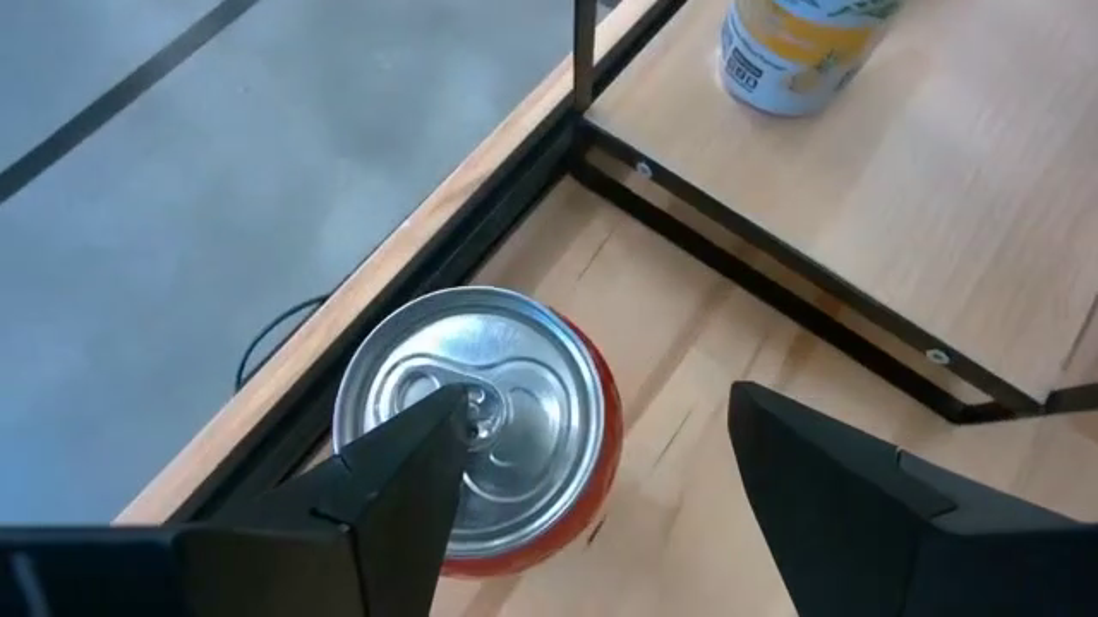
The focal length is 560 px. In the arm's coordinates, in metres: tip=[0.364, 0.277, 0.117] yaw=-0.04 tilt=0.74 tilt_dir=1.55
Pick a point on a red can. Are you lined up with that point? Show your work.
Red can: at (489, 439)
Going straight down, the gripper lands at: (590, 463)
Offset right in the image ≈ -0.023 m
Offset up in the image ≈ -0.005 m (as if seen from straight overhead; perspective puts the point's pixel above the landing spot)
Image right, in the arm's axes = (cos(yaw), sin(yaw)) = (cos(-0.04), sin(-0.04)) = (0.999, -0.040)
Image up, in the arm's axes = (-sin(yaw), cos(yaw)) = (0.040, 0.999)
Move = offset right × image right + offset up × image up = -0.023 × (0.999, -0.040) + (-0.005) × (0.040, 0.999) = (-0.023, -0.004) m
Target = tip + move = (0.364, 0.277) + (-0.023, -0.004) = (0.341, 0.273) m
Length of the move = √((-0.023)² + (-0.004)²) = 0.023 m
Lined up (within 0.02 m)? 0.023 ≥ 0.02, so no
